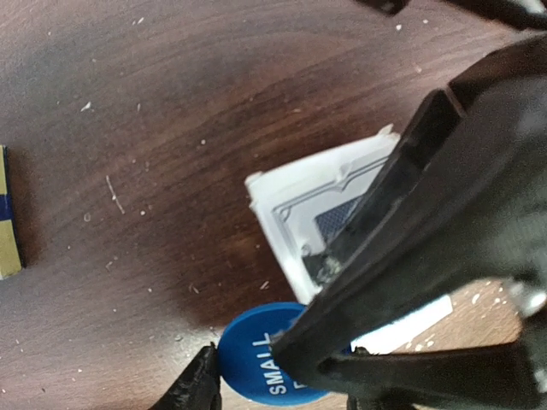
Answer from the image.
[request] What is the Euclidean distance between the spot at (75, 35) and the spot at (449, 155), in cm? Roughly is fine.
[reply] 16
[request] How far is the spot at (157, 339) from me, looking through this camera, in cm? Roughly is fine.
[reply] 12
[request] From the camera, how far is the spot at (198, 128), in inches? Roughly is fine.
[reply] 4
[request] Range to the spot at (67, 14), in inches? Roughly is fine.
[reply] 4
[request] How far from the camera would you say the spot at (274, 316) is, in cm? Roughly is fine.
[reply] 8
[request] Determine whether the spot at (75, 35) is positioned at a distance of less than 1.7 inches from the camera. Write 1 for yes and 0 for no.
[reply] 0
